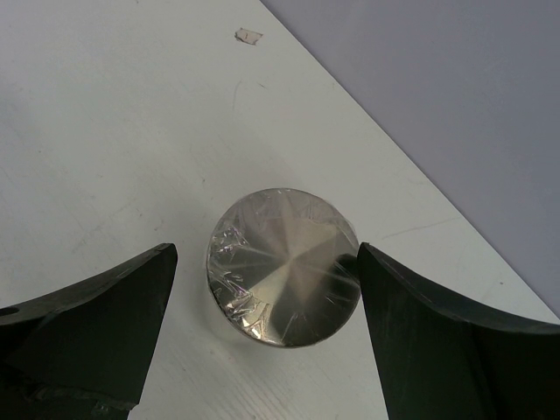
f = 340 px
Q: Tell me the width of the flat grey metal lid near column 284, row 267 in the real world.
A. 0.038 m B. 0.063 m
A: B.
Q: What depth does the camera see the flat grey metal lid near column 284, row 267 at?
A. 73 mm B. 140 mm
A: B.
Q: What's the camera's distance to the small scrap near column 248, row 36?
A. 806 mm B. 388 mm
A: B.
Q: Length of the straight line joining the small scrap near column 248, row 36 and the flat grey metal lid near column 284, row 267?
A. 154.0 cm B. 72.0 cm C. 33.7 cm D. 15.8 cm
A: C.
